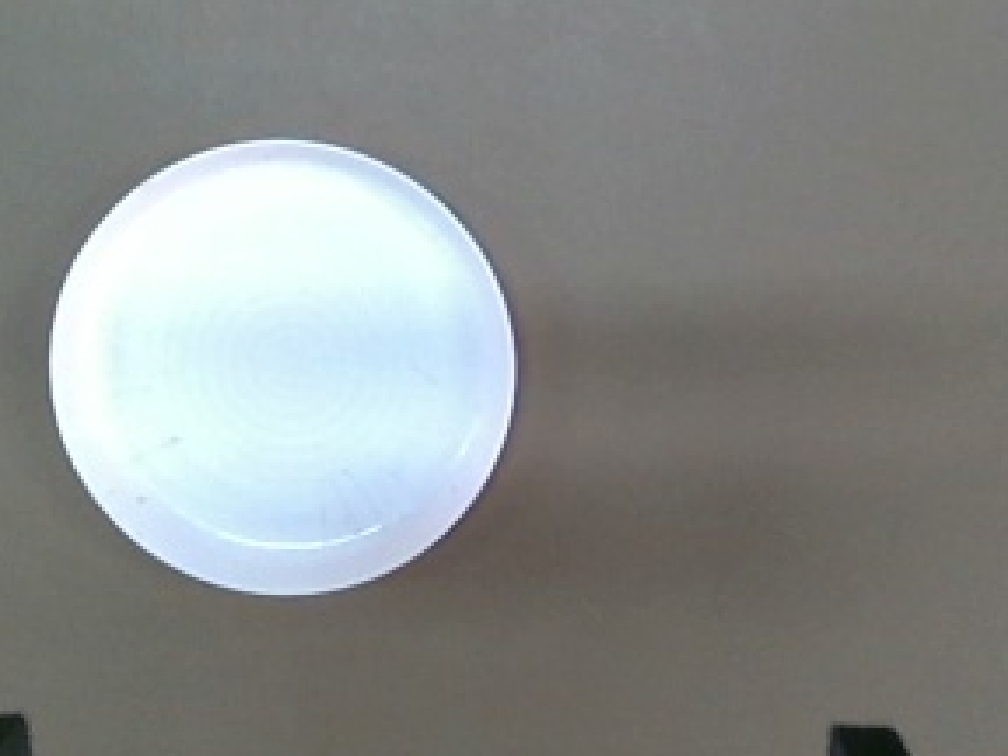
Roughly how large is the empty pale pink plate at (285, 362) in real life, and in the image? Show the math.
Actual size ~ 18.7 cm
Edge pixels: (50, 369), (516, 369)
Size in pixels = 516 - 50 = 466 px
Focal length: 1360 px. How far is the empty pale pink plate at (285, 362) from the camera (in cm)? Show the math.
Depth = focal length * actual size / size in pixels = 1360 * 18.7 / 466 = 54.6 cm
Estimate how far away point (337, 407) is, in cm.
55.4
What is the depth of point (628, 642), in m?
0.575
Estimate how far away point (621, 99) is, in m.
0.552
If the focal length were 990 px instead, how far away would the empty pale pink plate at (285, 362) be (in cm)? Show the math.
Depth = focal length * actual size / size in pixels = 990 * 18.7 / 466 = 39.7 cm
